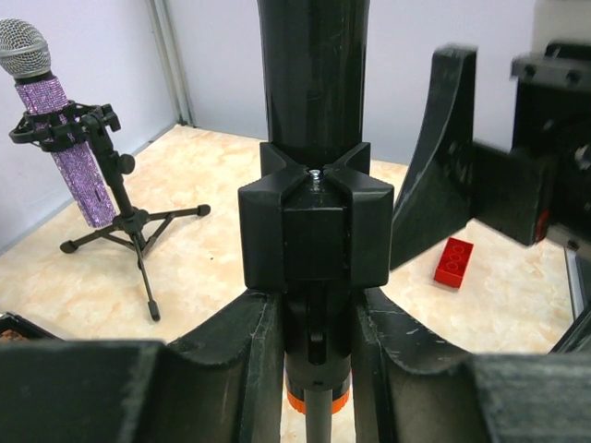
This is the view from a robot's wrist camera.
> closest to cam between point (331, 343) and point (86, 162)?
point (331, 343)
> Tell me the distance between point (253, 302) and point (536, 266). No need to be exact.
0.50 metres
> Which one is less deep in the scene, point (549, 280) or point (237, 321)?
point (237, 321)
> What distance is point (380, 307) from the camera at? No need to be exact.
0.10 metres
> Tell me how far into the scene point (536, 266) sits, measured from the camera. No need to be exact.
0.49 metres
